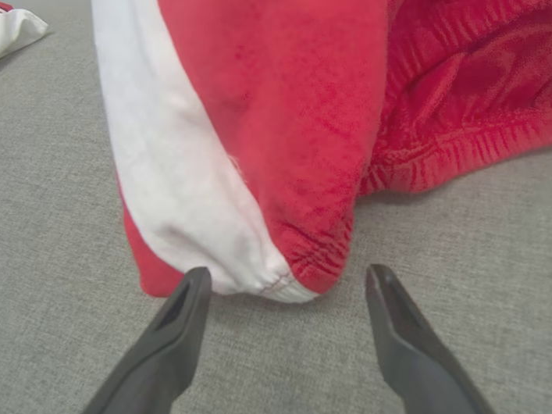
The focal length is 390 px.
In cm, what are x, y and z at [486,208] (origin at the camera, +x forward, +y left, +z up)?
(13.3, -7.4, -0.1)

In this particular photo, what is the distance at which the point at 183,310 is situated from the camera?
8.6cm

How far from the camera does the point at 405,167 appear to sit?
14.1 centimetres

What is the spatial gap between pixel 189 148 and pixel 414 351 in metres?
0.071

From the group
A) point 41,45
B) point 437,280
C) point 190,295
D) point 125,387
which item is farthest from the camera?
point 41,45

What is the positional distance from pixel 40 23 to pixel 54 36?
0.56 inches

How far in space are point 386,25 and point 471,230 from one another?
0.242ft

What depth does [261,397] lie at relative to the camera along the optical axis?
116 mm

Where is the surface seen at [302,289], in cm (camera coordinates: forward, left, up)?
(10.8, -0.7, -2.4)

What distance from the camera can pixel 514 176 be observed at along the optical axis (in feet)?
0.455

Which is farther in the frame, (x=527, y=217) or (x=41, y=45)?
(x=41, y=45)

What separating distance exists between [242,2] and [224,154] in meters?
0.036

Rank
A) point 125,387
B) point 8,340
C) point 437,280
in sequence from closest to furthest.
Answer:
point 125,387, point 437,280, point 8,340

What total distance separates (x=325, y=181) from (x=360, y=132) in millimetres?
15

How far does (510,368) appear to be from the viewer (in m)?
0.103

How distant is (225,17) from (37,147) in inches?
7.19

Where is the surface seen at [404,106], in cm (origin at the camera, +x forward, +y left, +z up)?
(14.3, -4.6, 3.6)

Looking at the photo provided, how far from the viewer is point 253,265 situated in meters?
0.101

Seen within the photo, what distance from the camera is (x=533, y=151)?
0.144 metres

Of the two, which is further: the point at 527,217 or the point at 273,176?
the point at 527,217

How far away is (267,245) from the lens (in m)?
0.101

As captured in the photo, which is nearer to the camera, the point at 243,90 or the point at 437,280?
the point at 243,90

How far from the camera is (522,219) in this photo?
128 millimetres
